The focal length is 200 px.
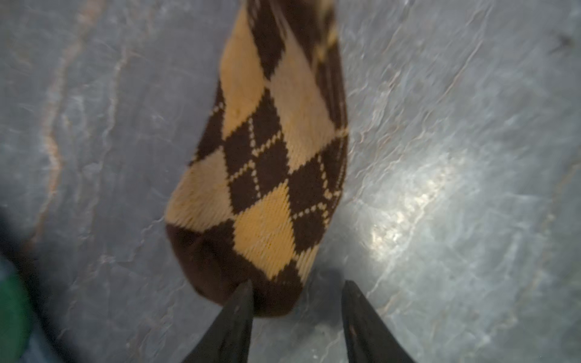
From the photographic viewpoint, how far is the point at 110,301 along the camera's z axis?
116 millimetres

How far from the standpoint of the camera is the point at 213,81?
105mm

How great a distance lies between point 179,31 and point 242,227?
100mm

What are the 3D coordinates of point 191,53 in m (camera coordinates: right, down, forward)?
(-0.053, -0.060, 0.105)

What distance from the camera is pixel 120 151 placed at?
0.112 m

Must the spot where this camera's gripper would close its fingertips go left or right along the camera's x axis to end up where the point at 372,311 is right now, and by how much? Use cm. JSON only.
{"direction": "right", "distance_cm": 2.9}

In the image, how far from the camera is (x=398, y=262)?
9.8cm

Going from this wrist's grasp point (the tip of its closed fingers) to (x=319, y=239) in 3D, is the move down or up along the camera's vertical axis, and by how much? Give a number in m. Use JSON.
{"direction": "up", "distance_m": 0.023}

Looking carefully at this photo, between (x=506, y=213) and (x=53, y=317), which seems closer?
(x=506, y=213)

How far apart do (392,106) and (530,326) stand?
11.3 centimetres

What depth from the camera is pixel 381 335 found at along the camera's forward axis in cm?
6.5

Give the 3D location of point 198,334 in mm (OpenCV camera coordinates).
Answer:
(-52, 80, 111)

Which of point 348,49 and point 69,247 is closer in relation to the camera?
point 348,49

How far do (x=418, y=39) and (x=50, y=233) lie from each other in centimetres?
22.0

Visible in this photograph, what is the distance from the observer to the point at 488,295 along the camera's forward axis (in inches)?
3.70

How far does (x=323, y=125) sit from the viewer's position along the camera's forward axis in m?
0.098

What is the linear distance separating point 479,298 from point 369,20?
5.18 inches

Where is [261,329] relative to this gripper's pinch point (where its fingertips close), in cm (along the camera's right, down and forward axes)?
(-1.6, 2.4, 1.2)

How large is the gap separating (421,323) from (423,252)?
0.107 feet

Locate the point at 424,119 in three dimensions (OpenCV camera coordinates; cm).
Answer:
(6.0, -2.6, 9.4)

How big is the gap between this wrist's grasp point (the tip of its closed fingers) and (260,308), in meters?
0.022

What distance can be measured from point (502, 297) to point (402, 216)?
56mm

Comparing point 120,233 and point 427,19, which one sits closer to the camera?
point 427,19

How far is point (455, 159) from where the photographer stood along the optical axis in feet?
0.306

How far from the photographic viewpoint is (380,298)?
9.9 cm
